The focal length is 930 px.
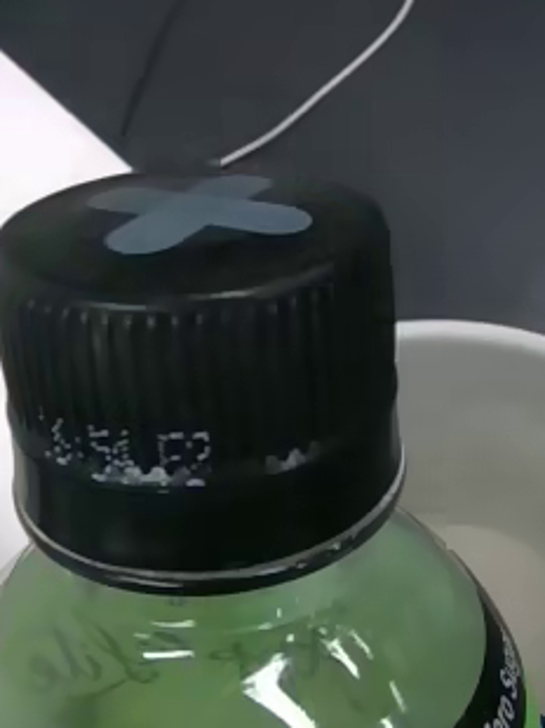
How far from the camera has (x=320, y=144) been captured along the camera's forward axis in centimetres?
141.0

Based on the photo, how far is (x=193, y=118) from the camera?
4.848 feet

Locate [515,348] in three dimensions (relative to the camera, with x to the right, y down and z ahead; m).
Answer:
(0.071, -0.004, 0.272)

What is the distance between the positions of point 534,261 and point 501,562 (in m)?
0.877

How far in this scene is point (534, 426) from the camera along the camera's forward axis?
32.2cm

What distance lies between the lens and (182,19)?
5.098 feet

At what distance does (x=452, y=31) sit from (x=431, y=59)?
0.058 m

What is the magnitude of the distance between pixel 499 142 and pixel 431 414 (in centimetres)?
110.0

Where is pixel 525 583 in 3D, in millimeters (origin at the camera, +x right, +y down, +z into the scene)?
(126, 110, 459)

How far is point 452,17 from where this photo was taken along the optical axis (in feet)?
4.726

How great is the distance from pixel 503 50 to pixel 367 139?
0.795 ft

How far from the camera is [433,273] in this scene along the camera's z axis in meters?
1.296

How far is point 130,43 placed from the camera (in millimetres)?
1560

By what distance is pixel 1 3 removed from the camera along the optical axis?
1.657m

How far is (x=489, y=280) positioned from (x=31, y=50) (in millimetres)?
892

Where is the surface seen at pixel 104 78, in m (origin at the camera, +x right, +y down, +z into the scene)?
(-0.279, -0.472, 1.545)

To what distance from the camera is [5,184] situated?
0.621 m

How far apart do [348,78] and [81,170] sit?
917 mm
